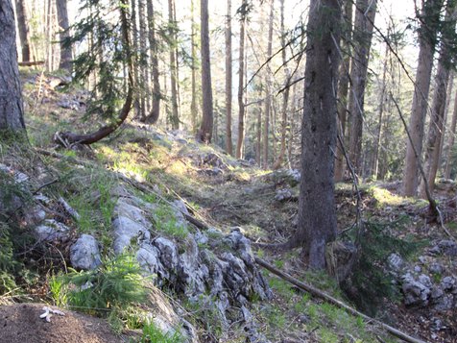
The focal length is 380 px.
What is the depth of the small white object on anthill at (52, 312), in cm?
237.1
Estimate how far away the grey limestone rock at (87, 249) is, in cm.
330.3
